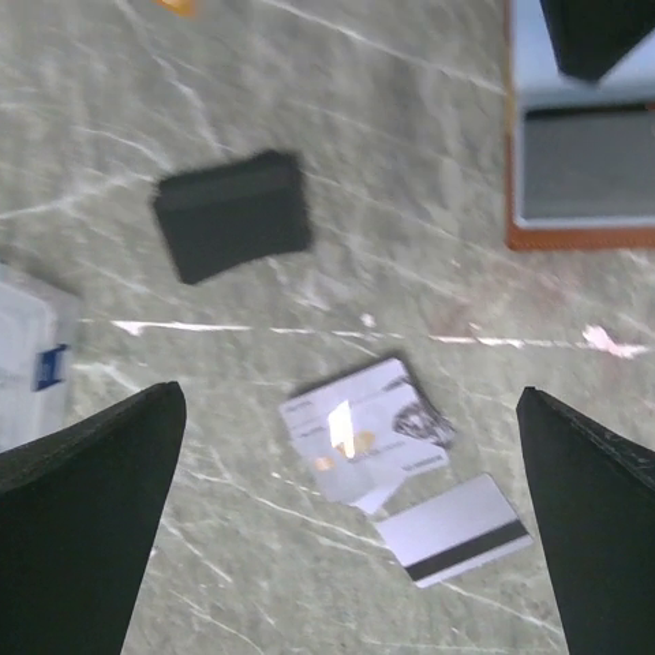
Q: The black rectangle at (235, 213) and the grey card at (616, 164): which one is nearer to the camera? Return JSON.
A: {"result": "grey card"}
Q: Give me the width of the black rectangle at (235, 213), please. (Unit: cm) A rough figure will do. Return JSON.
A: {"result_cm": 6}
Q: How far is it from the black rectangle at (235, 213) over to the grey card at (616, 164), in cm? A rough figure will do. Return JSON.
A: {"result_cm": 20}
